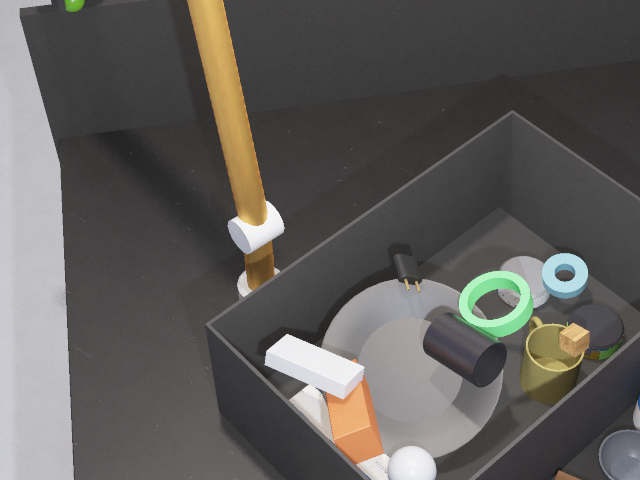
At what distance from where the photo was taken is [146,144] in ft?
6.91

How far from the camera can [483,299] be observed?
1.87m

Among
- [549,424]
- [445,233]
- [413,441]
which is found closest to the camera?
[549,424]

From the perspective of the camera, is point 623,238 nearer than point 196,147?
Yes

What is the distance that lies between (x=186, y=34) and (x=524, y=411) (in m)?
0.83

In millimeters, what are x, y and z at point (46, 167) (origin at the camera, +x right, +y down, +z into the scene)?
(-685, -182, 2979)

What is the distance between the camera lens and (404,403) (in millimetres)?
1687

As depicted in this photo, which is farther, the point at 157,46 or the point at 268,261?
the point at 157,46

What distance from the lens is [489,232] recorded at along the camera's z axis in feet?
6.41

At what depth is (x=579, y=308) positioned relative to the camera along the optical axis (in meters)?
1.81

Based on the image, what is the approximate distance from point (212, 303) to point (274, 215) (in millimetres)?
219

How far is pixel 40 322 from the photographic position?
2.67m

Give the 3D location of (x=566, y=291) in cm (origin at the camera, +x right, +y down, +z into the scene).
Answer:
(37.4, 7.8, 180.4)

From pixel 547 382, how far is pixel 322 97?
2.373 feet

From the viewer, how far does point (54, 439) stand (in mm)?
2477

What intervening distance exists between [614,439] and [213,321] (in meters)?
0.59

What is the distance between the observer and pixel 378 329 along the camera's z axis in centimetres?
171.7
